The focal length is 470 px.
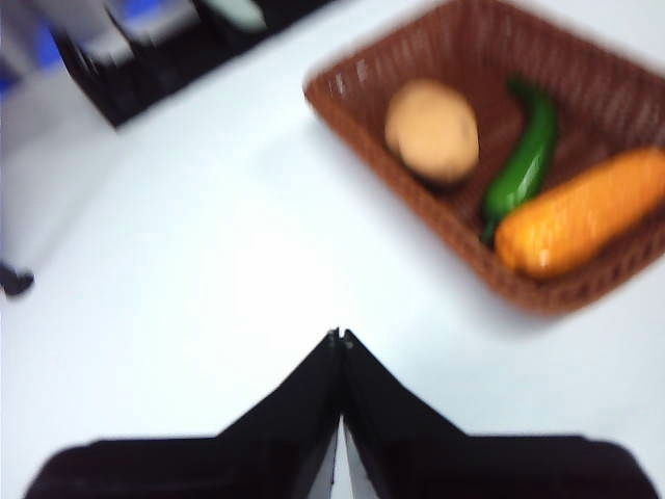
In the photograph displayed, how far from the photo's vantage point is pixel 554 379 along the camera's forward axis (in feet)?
0.95

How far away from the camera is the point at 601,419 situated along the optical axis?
27.4cm

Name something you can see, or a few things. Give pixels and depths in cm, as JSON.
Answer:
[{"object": "basket", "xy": [415, 197], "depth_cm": 31.0}]

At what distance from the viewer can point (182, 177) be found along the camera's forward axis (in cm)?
47.1

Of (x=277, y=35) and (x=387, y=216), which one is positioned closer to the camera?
(x=387, y=216)

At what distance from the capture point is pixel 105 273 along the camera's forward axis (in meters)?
0.43

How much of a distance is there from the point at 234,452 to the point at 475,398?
26.7cm

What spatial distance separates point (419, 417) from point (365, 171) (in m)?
0.35

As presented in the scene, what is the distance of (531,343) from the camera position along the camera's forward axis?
0.30 metres

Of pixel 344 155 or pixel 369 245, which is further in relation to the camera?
pixel 344 155

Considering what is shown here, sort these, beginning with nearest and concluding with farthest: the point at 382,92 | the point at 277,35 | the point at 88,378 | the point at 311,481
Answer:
the point at 311,481, the point at 88,378, the point at 382,92, the point at 277,35

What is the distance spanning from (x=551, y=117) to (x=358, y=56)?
0.17 metres

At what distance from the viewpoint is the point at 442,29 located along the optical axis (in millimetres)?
423

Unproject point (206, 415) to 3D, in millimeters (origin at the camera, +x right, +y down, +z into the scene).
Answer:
(-95, 117, 335)

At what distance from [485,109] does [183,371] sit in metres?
0.33

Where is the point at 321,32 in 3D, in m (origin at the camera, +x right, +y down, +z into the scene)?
(-0.022, -0.251, 0.547)

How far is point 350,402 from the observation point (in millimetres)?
100

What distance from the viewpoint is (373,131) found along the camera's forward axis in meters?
0.42
